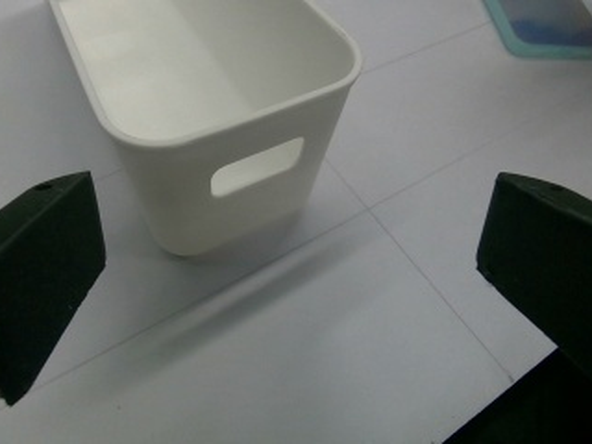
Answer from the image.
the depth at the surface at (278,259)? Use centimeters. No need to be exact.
It's roughly 21 centimeters from the lens.
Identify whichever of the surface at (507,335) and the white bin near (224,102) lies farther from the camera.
the white bin near (224,102)
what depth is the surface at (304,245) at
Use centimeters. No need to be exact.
I'd say 21 centimeters.
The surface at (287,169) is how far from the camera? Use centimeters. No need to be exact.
Maybe 17 centimeters.
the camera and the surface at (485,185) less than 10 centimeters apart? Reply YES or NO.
NO.
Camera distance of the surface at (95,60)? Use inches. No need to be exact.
Approximately 11 inches.
